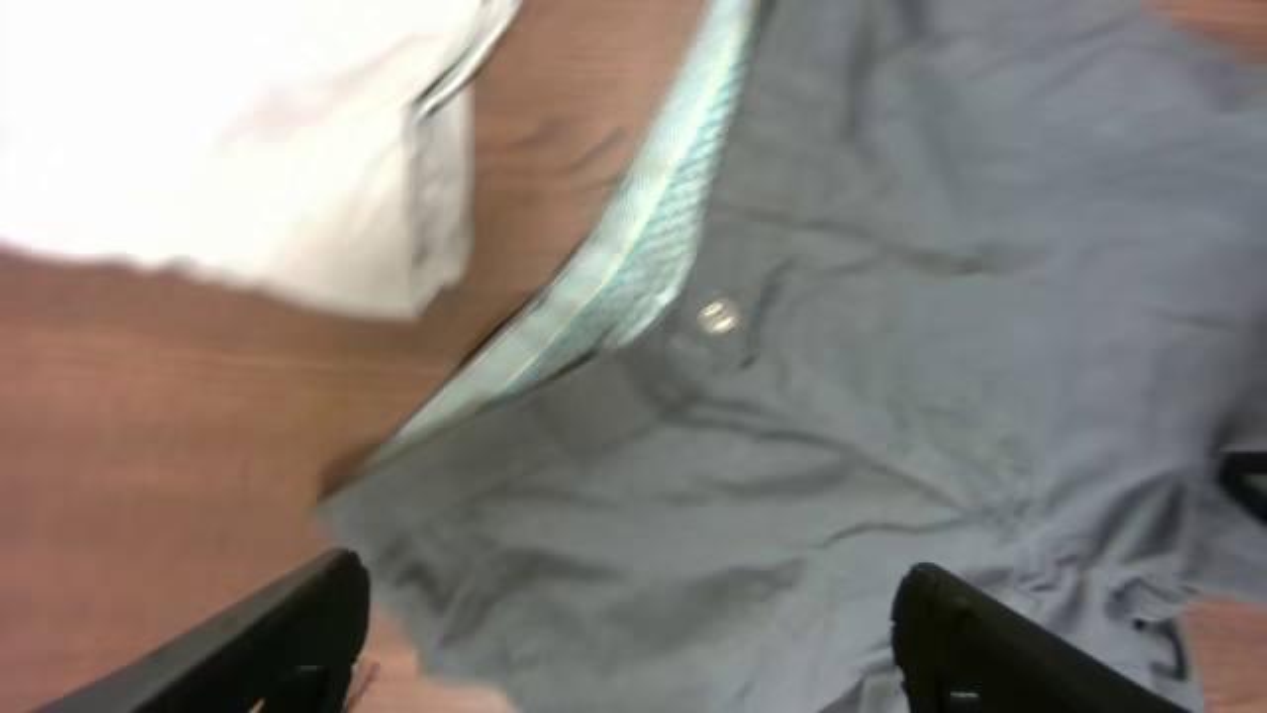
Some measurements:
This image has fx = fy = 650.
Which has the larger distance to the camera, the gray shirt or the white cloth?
the gray shirt
